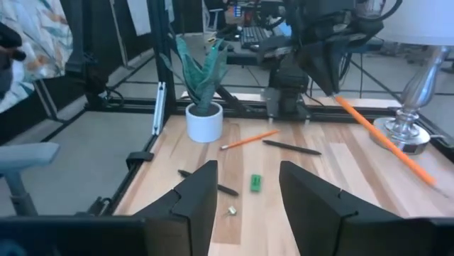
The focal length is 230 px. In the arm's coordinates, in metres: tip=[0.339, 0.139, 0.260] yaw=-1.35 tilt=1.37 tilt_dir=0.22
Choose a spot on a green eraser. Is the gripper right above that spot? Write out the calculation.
Green eraser: at (256, 178)
Spot straight below the gripper: below the picture
Error right in the picture ≈ 0.057 m
Error up in the picture ≈ 0.275 m
Picture right, in the arm's axes = (cos(yaw), sin(yaw)) = (cos(-1.35), sin(-1.35)) = (0.219, -0.976)
Picture up, in the arm's axes = (-sin(yaw), cos(yaw)) = (0.976, 0.219)
Move = error right × picture right + error up × picture up = 0.057 × (0.219, -0.976) + 0.275 × (0.976, 0.219) = (0.281, 0.005) m
Target = tip + move = (0.339, 0.139) + (0.281, 0.005) = (0.620, 0.144) m
Distance to move = √(0.281² + 0.005²) = 0.281 m
Lined up (within 0.02 m)? 0.281 ≥ 0.02, so no
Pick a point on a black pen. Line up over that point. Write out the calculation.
Black pen: at (229, 191)
Spot straight below the gripper: below the picture
Error right in the picture ≈ 0.000 m
Error up in the picture ≈ 0.238 m
Picture right, in the arm's axes = (cos(yaw), sin(yaw)) = (cos(-1.35), sin(-1.35)) = (0.219, -0.976)
Picture up, in the arm's axes = (-sin(yaw), cos(yaw)) = (0.976, 0.219)
Move = error right × picture right + error up × picture up = 0.000 × (0.219, -0.976) + 0.238 × (0.976, 0.219) = (0.232, 0.052) m
Target = tip + move = (0.339, 0.139) + (0.232, 0.052) = (0.571, 0.191) m
Distance to move = √(0.232² + 0.052²) = 0.238 m
Already lined up (within 0.02 m)? 0.238 ≥ 0.02, so no
